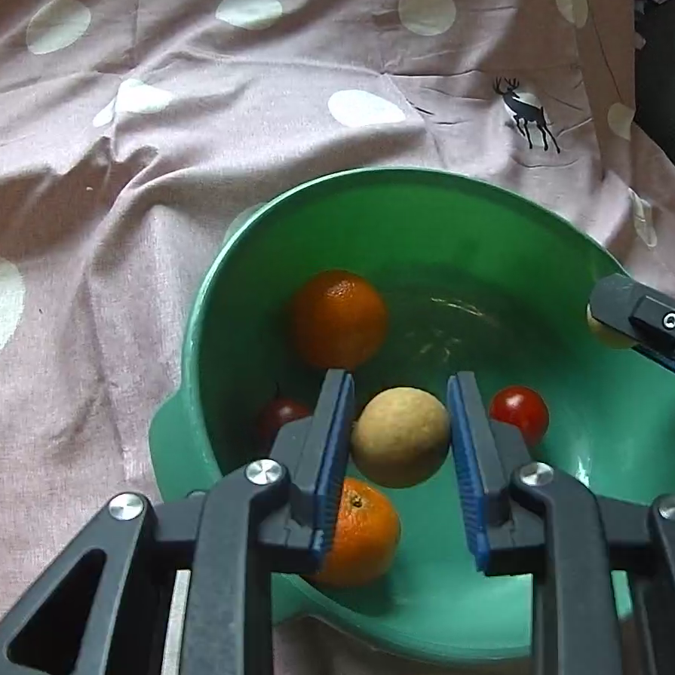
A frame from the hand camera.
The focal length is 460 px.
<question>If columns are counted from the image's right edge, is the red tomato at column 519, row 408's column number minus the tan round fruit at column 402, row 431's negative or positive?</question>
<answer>Negative</answer>
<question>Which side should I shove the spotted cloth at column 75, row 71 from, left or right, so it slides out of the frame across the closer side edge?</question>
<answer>Right</answer>
